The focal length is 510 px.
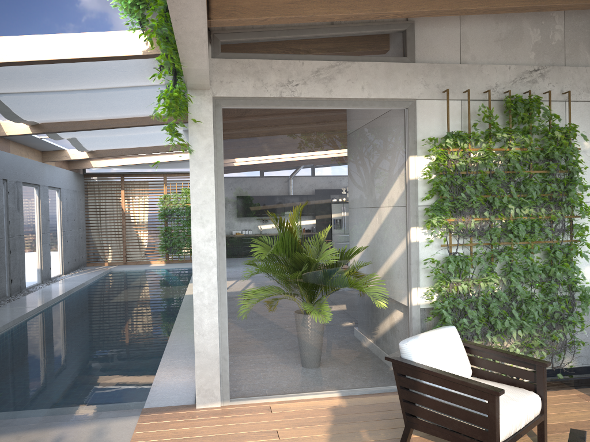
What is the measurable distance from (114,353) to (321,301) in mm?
3327

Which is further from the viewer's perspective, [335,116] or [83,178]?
[83,178]

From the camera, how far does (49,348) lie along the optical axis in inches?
268

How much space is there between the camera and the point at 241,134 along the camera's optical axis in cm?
443

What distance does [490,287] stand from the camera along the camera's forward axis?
14.9 ft

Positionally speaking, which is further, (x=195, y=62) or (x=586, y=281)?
(x=586, y=281)

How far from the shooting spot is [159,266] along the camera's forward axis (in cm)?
1673

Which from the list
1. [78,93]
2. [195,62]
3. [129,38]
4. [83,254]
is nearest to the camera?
[195,62]

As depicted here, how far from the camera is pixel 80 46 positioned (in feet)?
17.7

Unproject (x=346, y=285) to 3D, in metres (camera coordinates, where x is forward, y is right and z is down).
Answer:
(4.59, 0.46, 0.58)

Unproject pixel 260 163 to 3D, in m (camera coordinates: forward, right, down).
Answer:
(4.46, -0.30, -0.51)

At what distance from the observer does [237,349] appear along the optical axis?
4452 millimetres

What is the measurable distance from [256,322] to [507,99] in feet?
9.85

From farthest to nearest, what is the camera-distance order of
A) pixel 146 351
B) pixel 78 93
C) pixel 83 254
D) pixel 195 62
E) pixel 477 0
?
pixel 83 254 → pixel 78 93 → pixel 146 351 → pixel 477 0 → pixel 195 62

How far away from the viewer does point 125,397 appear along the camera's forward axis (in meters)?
4.89

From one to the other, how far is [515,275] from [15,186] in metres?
10.5

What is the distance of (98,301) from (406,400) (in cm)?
840

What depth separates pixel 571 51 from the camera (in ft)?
16.0

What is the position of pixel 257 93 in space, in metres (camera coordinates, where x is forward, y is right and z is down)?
(4.39, -0.32, -1.10)

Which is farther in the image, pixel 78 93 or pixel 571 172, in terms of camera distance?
pixel 78 93

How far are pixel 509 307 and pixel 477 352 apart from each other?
1.06 meters

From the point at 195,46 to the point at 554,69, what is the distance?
11.4 ft

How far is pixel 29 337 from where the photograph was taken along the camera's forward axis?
744cm
